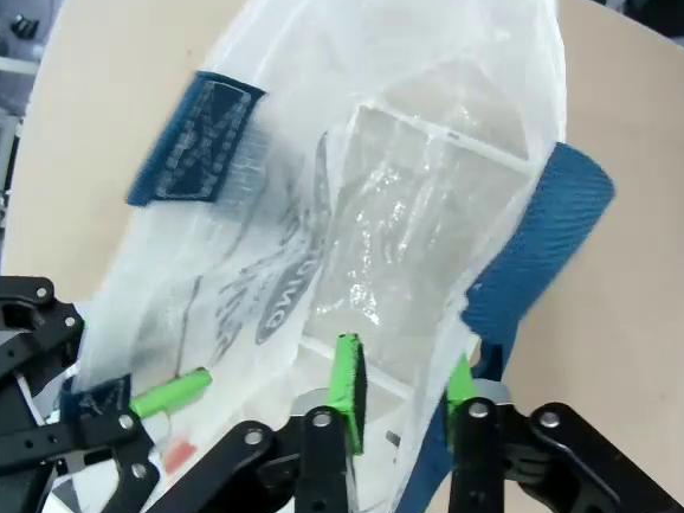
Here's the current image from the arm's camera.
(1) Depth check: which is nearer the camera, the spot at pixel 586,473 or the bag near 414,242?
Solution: The spot at pixel 586,473, by the look of it.
